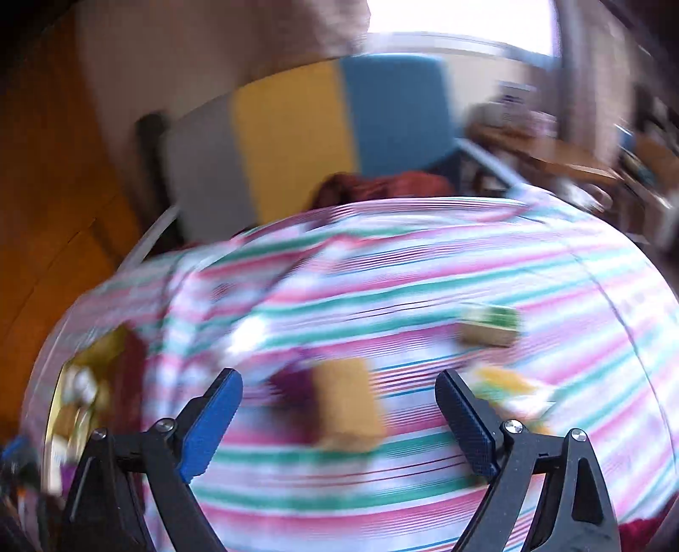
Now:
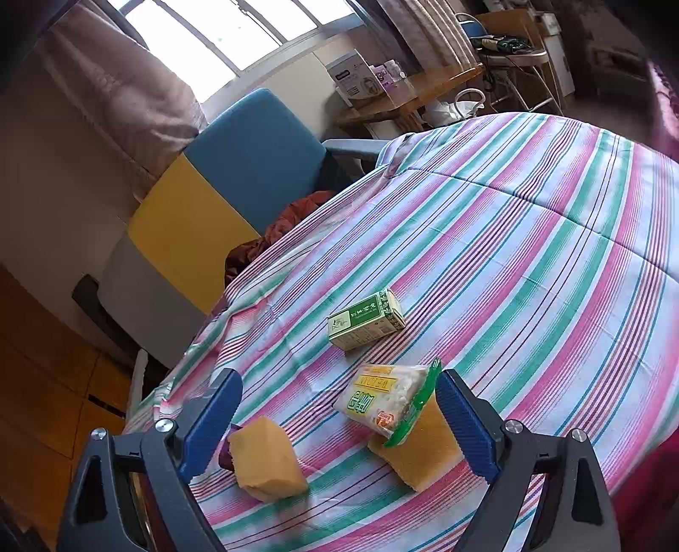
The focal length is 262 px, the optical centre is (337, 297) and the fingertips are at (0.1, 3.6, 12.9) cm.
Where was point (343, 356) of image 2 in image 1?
[455, 340]
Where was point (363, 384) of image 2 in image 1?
[495, 378]
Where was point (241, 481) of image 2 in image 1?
[329, 419]
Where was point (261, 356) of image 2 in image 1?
[359, 291]
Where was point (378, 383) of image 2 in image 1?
[514, 385]
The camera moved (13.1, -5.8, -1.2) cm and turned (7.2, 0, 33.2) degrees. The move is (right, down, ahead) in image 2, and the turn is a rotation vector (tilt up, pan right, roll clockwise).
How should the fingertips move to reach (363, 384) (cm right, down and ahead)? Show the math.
Same point in image 1: (495, 378)
Lens distortion: too large to triangulate
Depth ≈ 19.3 cm
Right of the camera ≈ 2.0 cm
Down from the camera ≈ 6.7 cm
From the fingertips = (right, down, depth) - fingertips = (2.0, 6.7, 19.3) - (0.1, 3.6, 12.9) = (1.9, 3.1, 6.4) cm
Between the fingers? no
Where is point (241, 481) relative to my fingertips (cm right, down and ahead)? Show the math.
Same point in image 1: (329, 419)
Lens distortion: too large to triangulate
Depth ≈ 16.4 cm
Right of the camera ≈ -7.9 cm
Down from the camera ≈ 15.1 cm
From the fingertips = (right, down, depth) - fingertips = (-7.9, 15.1, 16.4) - (0.1, 3.6, 12.9) = (-8.0, 11.5, 3.5) cm
Between the fingers? no
